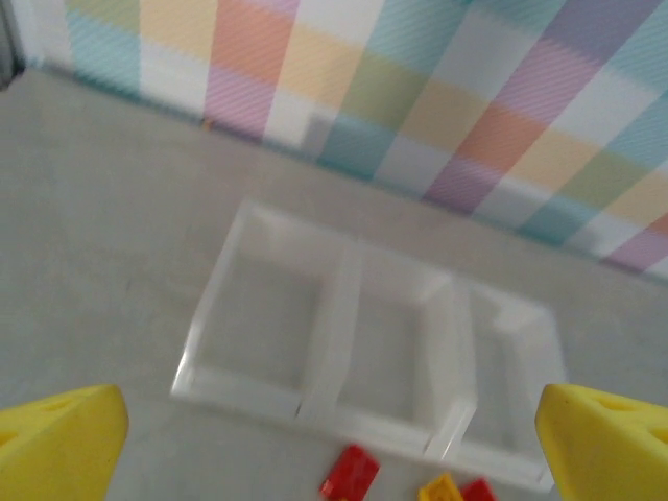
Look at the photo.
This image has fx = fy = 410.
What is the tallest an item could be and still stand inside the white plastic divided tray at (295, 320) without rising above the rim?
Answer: 0.076 meters.
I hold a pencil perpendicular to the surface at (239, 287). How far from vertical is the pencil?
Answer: 1 deg.
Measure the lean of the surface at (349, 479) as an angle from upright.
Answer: 81 deg.
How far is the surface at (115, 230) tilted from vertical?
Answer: 90 deg.
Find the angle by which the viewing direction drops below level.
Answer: 48 deg.
